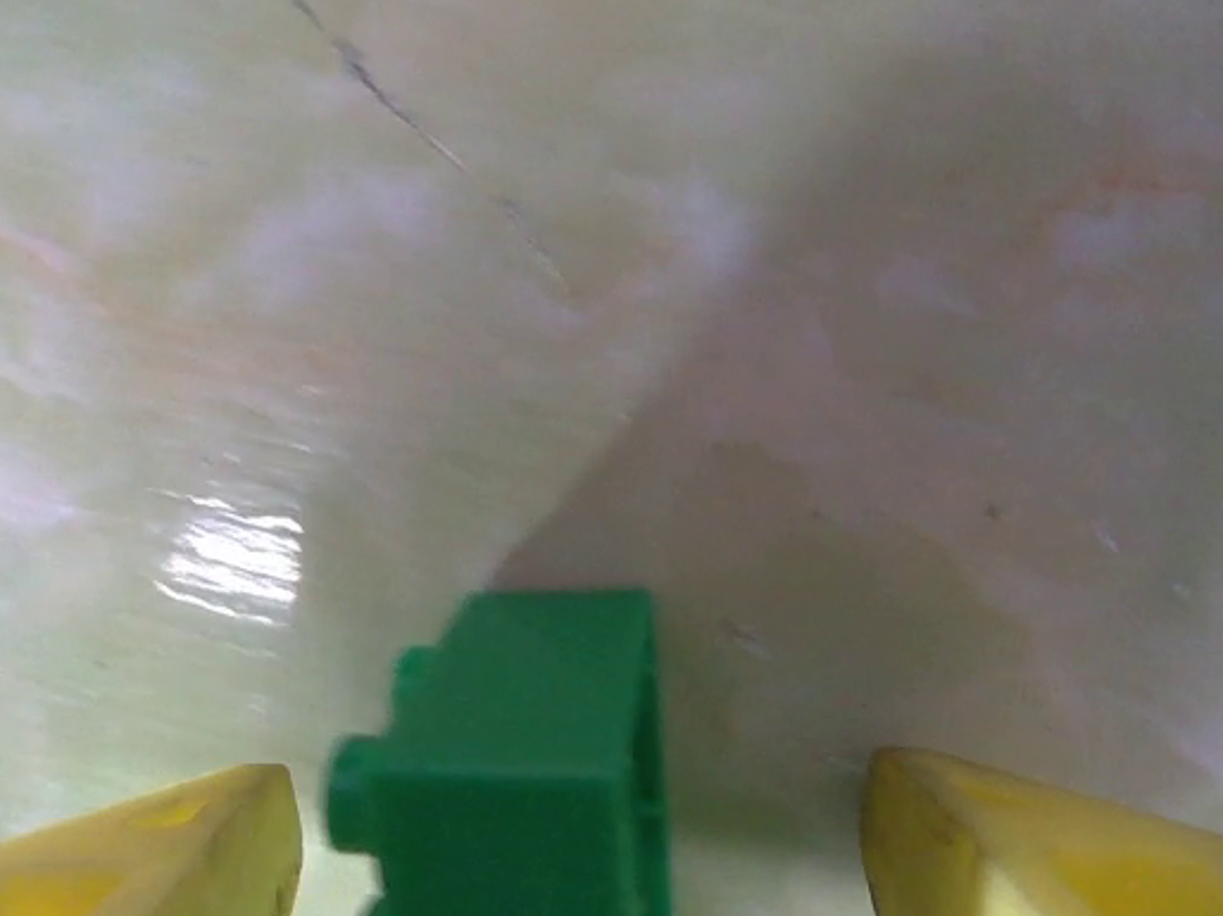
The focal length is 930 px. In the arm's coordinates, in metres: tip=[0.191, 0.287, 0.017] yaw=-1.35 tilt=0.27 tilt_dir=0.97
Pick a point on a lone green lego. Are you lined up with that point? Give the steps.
Lone green lego: pixel (512, 798)
Spot straight below the gripper: (580, 802)
Gap right in the image ~ 0.000 m
Gap up in the image ~ 0.017 m
Image right, in the arm's axes = (cos(yaw), sin(yaw)) = (cos(-1.35), sin(-1.35)) = (0.219, -0.976)
Image up, in the arm's axes = (-sin(yaw), cos(yaw)) = (0.976, 0.219)
Move = gap right * image right + gap up * image up = 0.000 * (0.219, -0.976) + 0.017 * (0.976, 0.219) = (0.017, 0.004) m
Target = tip + move = (0.191, 0.287) + (0.017, 0.004) = (0.208, 0.291) m
Length of the move = sqrt(0.017**2 + 0.004**2) = 0.017 m
Lined up (within 0.02 m)? 0.017 < 0.02, so yes
